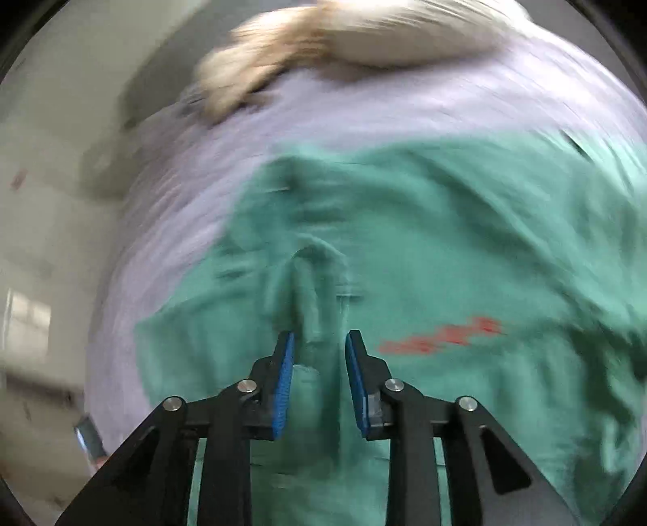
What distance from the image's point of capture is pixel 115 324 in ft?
1.324

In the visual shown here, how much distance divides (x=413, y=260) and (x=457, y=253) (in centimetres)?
2.9

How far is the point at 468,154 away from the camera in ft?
0.461

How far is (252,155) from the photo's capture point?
33.0 cm

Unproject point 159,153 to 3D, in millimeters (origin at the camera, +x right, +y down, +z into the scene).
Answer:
(-700, -527, 837)

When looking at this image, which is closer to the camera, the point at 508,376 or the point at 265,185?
the point at 508,376

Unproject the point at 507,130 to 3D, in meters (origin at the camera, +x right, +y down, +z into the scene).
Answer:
(0.156, -0.118, 0.136)

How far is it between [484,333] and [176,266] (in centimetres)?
36.9

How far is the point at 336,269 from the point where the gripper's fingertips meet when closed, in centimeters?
6.0

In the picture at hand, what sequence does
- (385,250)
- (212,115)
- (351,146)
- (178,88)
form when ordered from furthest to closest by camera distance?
1. (178,88)
2. (212,115)
3. (351,146)
4. (385,250)

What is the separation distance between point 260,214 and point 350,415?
0.187m

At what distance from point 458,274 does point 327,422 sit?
0.121 meters

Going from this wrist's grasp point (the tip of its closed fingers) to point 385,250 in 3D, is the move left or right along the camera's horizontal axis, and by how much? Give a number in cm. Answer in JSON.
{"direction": "right", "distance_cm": 4.4}

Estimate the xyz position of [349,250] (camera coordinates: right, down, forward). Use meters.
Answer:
(0.022, -0.016, 0.176)

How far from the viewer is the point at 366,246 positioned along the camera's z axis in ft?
0.561

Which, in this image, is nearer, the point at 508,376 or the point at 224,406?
the point at 224,406

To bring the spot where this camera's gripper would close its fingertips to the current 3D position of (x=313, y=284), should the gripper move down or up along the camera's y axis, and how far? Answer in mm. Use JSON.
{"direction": "up", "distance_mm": 29}

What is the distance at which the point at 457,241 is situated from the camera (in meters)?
0.139

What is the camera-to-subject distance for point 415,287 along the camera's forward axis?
0.146 m

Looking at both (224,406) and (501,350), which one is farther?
(501,350)

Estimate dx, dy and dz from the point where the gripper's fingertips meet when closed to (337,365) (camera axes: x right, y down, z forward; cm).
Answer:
(1.1, 2.1, 1.9)

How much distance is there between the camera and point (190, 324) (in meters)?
0.251

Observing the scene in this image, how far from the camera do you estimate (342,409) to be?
0.136 meters

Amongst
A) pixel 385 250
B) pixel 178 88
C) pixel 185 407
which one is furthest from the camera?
pixel 178 88

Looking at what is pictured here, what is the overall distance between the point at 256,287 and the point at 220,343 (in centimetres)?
6.8

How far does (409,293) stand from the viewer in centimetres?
14.7

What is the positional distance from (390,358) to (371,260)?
66 mm
